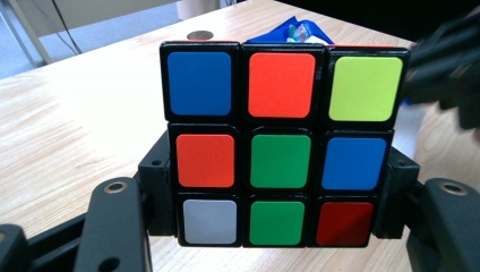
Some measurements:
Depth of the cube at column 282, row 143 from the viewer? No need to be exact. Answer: 3 in
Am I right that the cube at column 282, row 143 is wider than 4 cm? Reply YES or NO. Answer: NO
